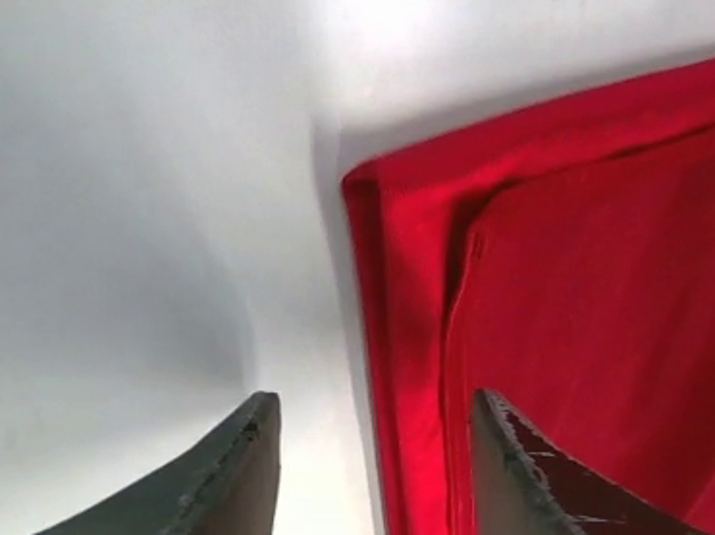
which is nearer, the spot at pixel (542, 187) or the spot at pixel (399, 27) The spot at pixel (399, 27).
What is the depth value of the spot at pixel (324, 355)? 15.8 centimetres.
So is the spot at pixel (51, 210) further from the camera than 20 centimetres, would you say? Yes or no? No.
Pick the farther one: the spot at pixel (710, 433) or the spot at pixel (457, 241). The spot at pixel (710, 433).
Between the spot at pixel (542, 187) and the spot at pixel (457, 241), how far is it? 2.3 centimetres.
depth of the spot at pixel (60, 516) 14.4 centimetres.
